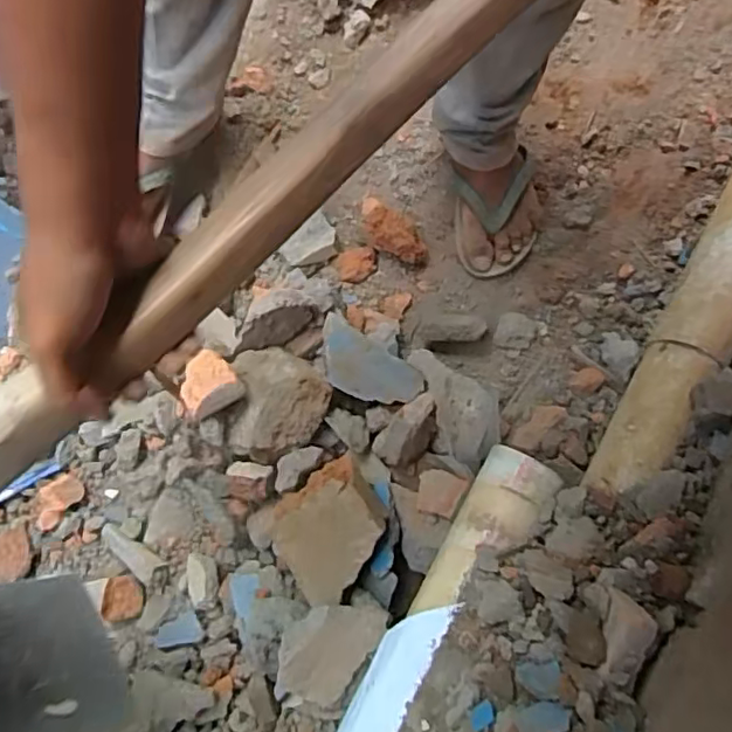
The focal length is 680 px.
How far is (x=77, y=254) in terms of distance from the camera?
34.0 centimetres

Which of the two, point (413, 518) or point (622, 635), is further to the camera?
point (413, 518)

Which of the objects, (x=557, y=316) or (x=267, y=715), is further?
(x=557, y=316)

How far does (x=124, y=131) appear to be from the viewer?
13.26 inches

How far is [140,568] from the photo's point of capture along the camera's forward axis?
759mm

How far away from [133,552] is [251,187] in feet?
1.748

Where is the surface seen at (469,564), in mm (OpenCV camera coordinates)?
(90, 173, 591)

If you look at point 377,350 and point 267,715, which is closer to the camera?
point 267,715

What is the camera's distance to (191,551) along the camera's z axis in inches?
30.17

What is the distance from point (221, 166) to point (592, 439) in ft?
1.958

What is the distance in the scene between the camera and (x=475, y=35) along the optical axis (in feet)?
1.228

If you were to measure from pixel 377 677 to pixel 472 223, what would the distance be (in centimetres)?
55.1

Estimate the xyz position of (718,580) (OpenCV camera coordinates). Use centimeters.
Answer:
(26.8, 16.3, 51.5)

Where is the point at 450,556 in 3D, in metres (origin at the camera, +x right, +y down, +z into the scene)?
(0.076, 0.171, 0.609)

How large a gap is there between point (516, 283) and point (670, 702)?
530 millimetres

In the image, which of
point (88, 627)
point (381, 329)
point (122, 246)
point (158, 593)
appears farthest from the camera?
point (381, 329)

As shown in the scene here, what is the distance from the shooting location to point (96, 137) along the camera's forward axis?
32.5cm

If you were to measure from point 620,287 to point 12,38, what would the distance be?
2.513 ft

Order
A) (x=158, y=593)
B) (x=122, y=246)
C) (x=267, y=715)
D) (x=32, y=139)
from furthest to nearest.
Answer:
(x=158, y=593) > (x=267, y=715) > (x=122, y=246) > (x=32, y=139)

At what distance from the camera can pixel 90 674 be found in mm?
555

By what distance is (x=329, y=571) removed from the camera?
0.656 meters

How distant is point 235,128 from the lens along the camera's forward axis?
3.055ft

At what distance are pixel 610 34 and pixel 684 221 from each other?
0.297 m
